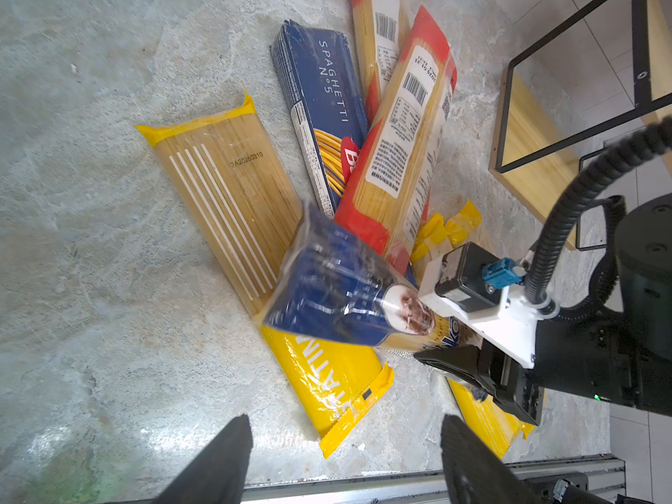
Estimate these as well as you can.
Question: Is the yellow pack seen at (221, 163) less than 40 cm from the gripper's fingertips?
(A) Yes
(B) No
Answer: (A)

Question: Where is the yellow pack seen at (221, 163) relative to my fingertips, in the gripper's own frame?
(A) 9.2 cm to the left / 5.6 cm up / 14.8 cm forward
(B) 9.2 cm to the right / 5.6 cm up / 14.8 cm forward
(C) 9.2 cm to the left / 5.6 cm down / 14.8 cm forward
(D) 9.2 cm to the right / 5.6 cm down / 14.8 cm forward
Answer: (A)

